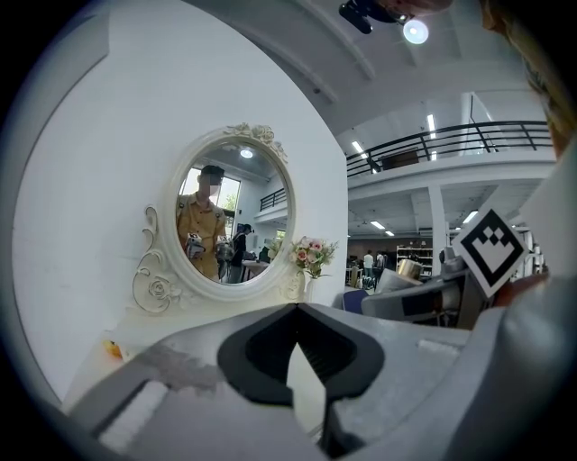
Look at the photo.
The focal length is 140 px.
From where the picture was taken, the surface at [338, 139] is about 431.6 centimeters away.
Looking at the surface at [343, 138] and the surface at [252, 163], the camera sits closer to the surface at [252, 163].
The surface at [240, 254] and the surface at [175, 168] are 36.0 centimeters apart.
